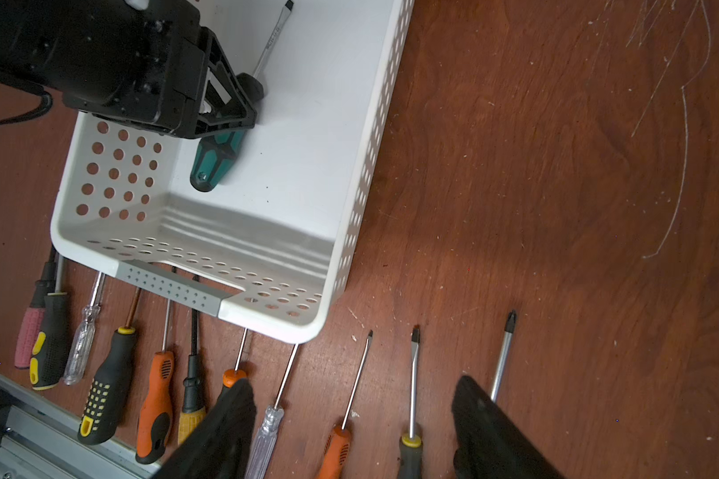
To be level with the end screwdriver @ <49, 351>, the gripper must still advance 14cm.
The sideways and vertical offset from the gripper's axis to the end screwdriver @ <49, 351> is 29cm left and 14cm down.
